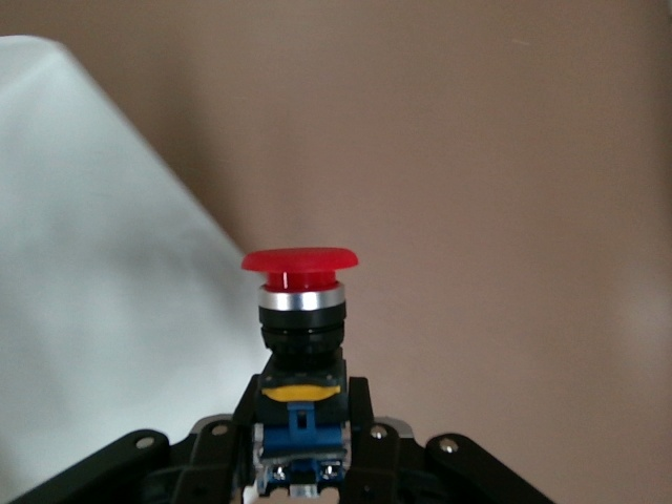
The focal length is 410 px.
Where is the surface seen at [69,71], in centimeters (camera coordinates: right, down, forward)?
(-16.4, -11.1, 24.5)

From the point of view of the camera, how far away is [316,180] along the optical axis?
0.408 meters

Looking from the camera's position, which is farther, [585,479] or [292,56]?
[585,479]

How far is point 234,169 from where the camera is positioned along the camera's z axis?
1.302 ft

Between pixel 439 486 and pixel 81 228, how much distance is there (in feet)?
0.796

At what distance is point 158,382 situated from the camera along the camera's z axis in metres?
0.249

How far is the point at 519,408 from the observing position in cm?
43.6

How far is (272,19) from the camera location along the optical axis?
402mm

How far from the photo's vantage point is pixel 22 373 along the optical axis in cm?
24.2

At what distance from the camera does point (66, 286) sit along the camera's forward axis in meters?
0.244

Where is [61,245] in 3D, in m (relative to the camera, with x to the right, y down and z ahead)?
(-0.168, -0.005, 0.244)

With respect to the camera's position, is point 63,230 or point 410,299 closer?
point 63,230

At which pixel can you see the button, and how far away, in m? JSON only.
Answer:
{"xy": [298, 305], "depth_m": 0.129}

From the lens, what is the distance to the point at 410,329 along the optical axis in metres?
0.420

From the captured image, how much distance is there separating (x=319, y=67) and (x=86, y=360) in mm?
330

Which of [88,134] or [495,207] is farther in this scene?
[495,207]

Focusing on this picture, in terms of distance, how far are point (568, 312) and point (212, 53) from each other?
1.513 feet

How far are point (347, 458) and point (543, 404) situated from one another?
1.322ft
